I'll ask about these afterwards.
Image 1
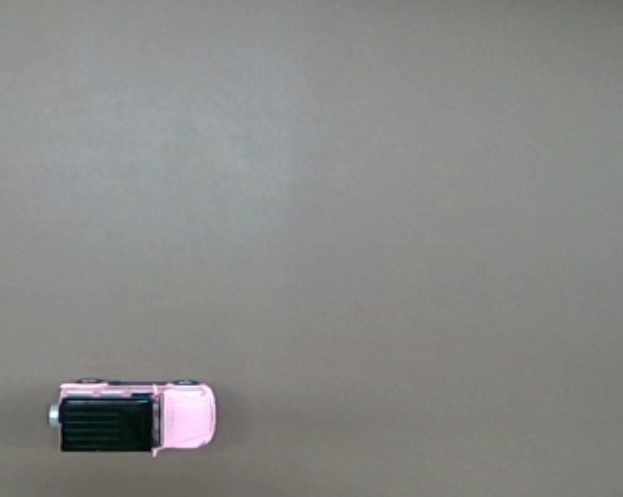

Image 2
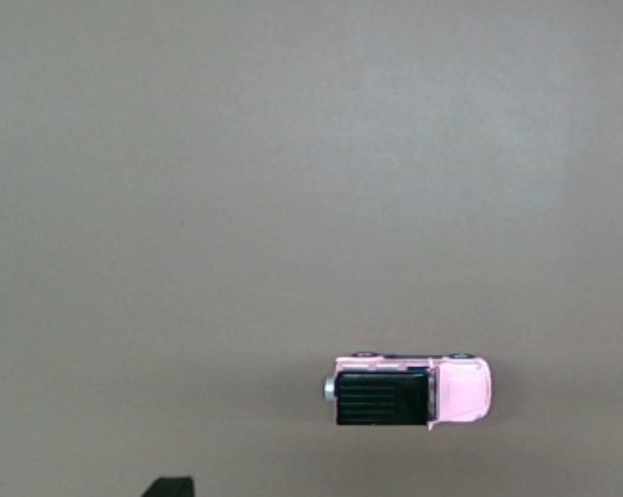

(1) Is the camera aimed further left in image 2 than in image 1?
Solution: Yes.
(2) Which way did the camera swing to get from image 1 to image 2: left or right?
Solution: Left.
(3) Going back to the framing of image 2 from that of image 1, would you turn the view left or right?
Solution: Left.
